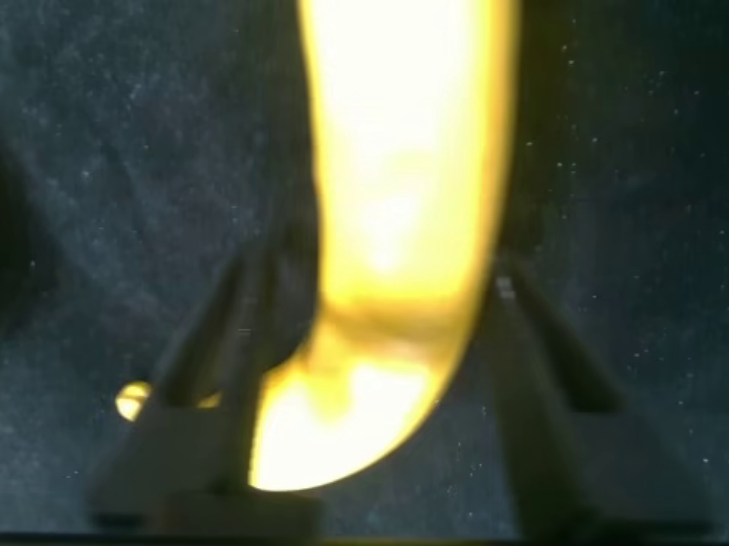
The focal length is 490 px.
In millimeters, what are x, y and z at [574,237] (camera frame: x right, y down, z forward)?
(50, -8, 120)

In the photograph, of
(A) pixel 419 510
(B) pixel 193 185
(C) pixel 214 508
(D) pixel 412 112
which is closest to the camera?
(C) pixel 214 508

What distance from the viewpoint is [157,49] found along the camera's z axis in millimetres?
104

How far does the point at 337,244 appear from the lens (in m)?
0.119

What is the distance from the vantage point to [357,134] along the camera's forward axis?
10.3 centimetres

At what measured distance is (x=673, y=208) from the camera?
11.5 cm

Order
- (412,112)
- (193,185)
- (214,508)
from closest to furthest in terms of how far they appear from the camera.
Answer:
1. (214,508)
2. (412,112)
3. (193,185)

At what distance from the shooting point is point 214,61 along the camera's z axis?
104 millimetres

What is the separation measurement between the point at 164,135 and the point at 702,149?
11.8cm

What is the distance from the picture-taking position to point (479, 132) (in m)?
0.102

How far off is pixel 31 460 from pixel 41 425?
26 millimetres

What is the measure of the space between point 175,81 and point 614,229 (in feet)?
0.348

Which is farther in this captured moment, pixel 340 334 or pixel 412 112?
pixel 340 334

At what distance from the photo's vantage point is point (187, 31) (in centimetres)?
10.1

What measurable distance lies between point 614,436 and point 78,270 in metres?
0.137

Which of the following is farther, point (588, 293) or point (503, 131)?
point (588, 293)

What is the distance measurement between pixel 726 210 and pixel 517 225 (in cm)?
4.4

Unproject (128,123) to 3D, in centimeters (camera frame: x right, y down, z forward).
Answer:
(-5.6, -3.5, 11.3)

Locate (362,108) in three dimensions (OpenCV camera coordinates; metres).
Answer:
(-0.001, -0.033, 0.100)

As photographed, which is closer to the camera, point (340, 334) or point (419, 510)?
point (340, 334)

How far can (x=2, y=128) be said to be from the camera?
4.54 inches

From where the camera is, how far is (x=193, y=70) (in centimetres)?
10.6

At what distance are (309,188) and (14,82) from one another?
7.3cm
